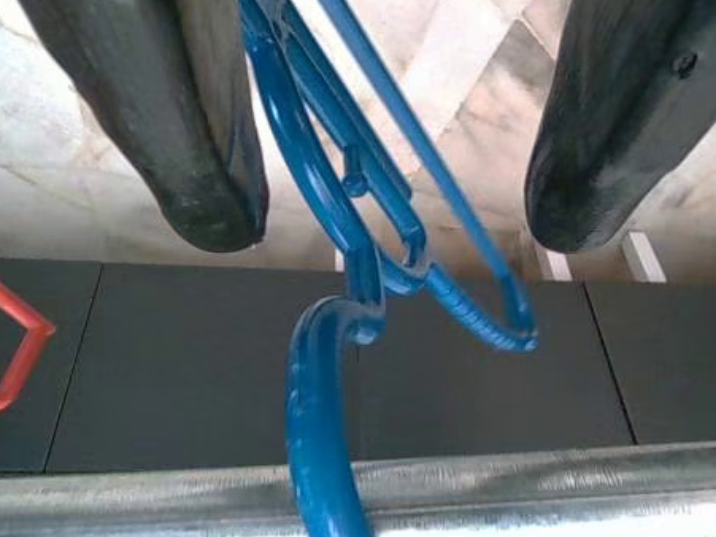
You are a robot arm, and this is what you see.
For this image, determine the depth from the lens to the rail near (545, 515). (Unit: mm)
102 millimetres.
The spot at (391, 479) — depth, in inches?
3.9 inches.
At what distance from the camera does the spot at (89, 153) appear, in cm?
103.3 centimetres.
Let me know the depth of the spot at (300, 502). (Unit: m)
0.094 metres.
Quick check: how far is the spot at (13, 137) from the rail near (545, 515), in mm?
1091 millimetres.
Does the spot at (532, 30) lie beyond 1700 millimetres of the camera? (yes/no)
No.
